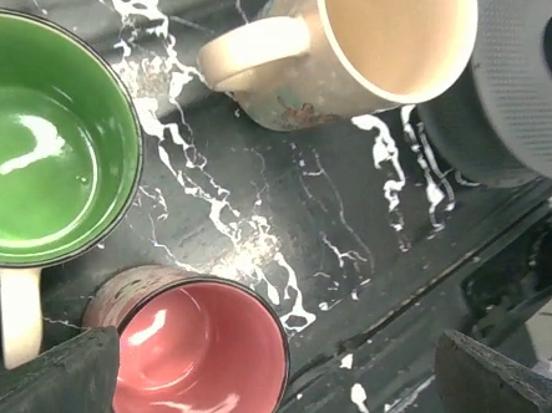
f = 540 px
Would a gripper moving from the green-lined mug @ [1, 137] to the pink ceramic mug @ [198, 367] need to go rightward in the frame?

Yes.

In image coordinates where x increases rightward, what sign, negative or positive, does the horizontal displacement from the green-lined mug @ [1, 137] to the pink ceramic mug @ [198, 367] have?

Positive.

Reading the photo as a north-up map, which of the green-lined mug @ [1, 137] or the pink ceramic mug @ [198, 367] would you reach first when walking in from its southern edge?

The pink ceramic mug.

